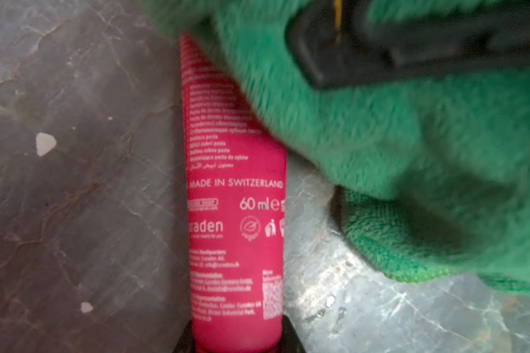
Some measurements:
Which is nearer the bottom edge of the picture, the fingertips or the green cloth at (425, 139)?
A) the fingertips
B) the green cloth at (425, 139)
A)
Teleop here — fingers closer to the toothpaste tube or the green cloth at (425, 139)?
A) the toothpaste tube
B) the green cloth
A)
